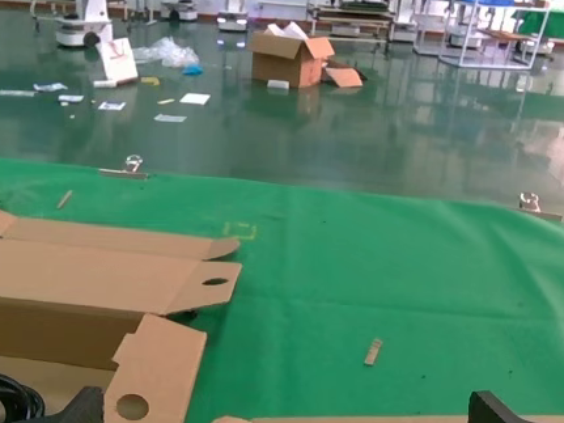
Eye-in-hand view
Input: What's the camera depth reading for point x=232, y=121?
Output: 3.31 m
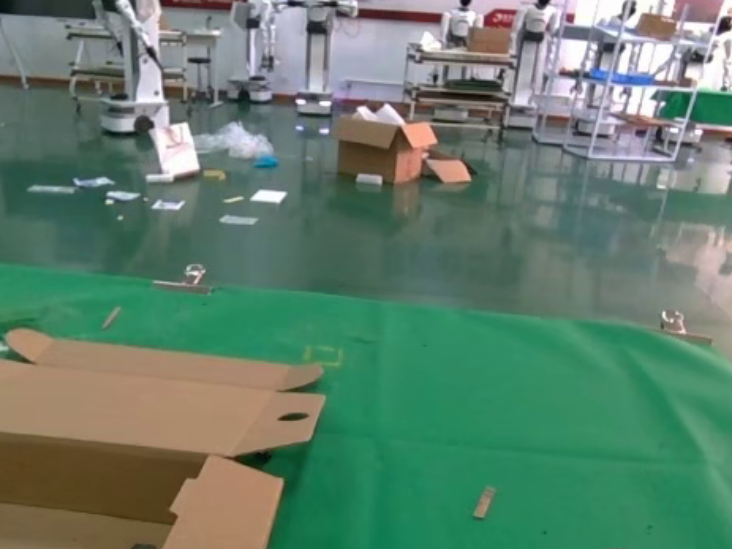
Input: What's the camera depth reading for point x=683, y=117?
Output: 4.91 m
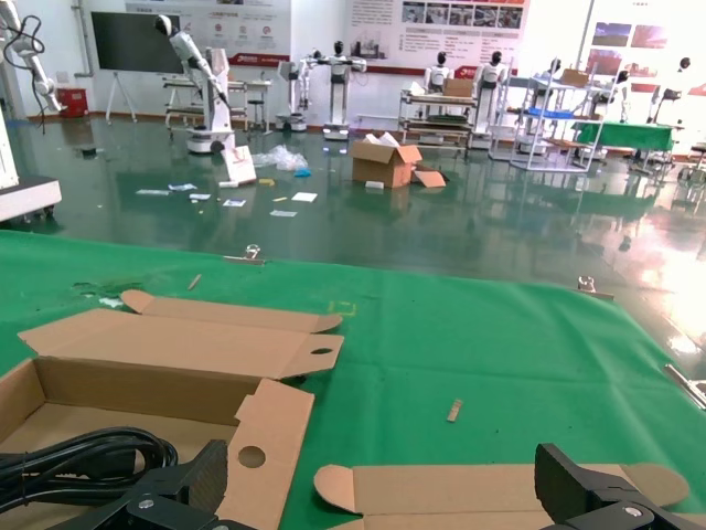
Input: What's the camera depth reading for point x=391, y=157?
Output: 3.99 m
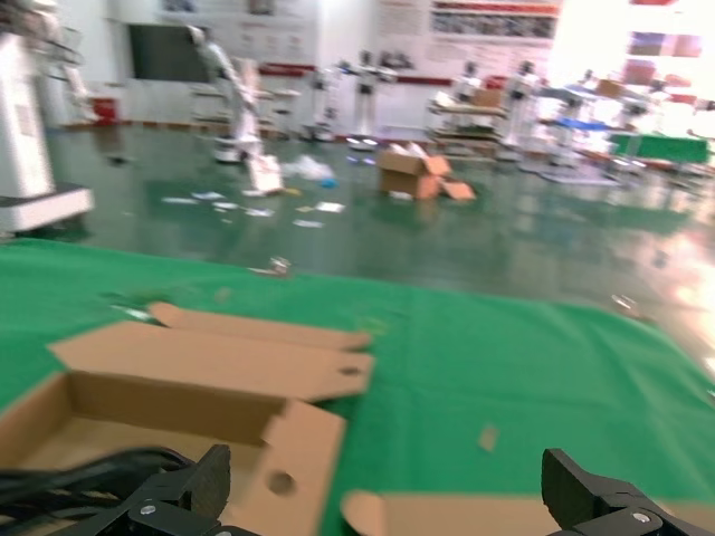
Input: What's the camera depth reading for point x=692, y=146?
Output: 4.58 m
